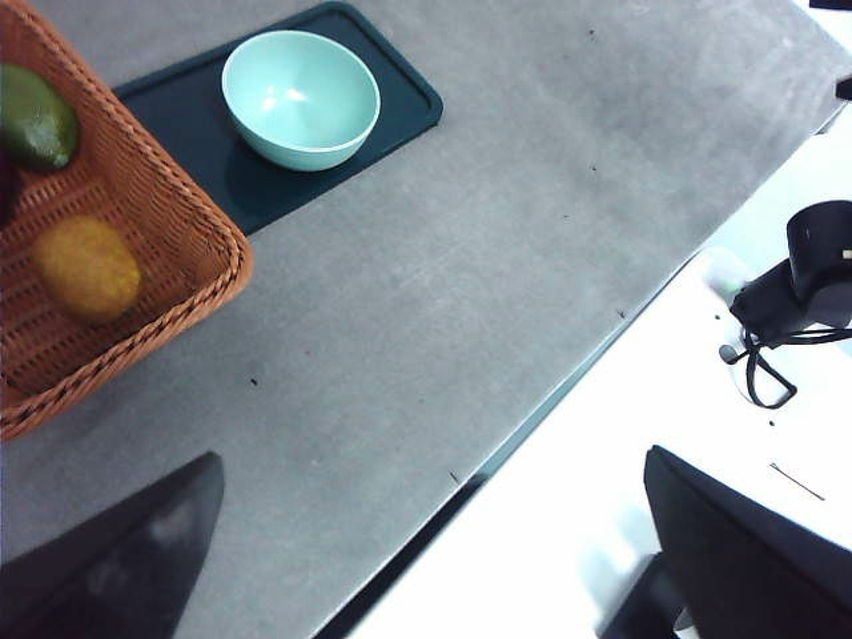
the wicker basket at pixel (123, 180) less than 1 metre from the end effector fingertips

Yes.

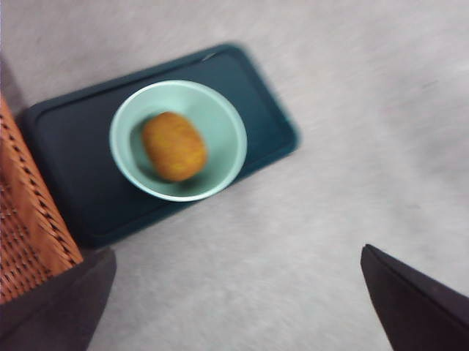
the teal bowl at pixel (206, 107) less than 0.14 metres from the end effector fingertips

No.

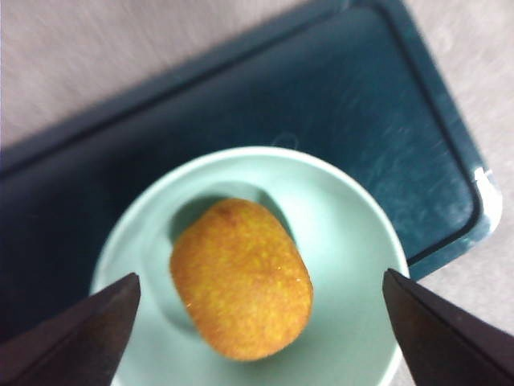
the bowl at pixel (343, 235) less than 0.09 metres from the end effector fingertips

Yes.

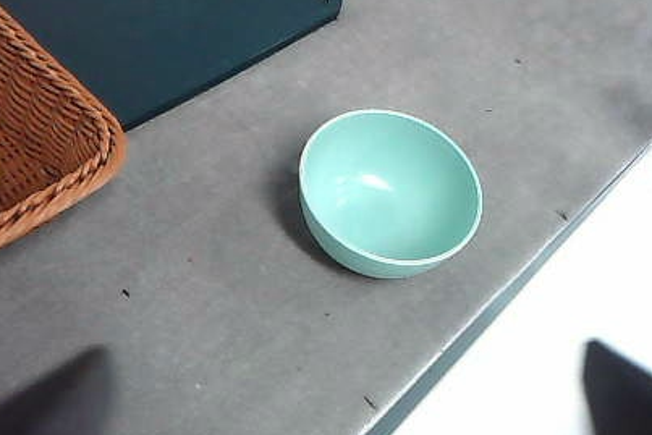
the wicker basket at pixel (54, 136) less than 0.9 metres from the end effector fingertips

Yes.

